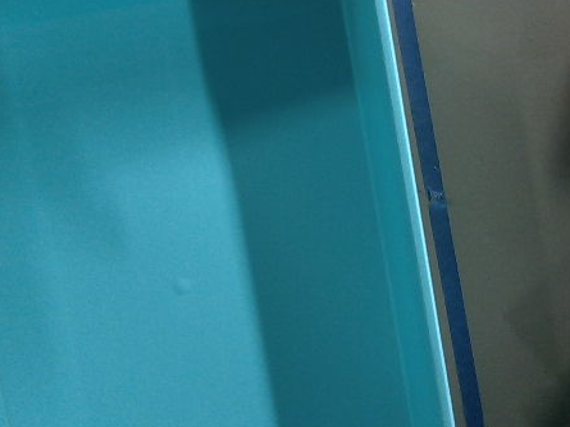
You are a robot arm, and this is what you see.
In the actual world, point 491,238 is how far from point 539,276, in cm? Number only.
3.4
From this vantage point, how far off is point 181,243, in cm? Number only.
33.0
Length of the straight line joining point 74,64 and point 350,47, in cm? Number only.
14.7
